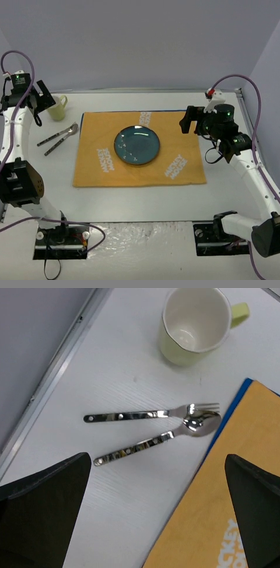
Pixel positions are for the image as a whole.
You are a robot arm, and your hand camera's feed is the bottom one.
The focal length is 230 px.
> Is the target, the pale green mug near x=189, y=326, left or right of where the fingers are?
right
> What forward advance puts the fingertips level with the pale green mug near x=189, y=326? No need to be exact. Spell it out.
two hundred thirty-five millimetres
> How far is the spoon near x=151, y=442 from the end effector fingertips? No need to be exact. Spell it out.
two hundred fifteen millimetres
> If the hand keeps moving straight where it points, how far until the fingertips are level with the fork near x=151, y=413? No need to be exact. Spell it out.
one hundred seventy-two millimetres
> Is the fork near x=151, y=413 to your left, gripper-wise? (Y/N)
Y
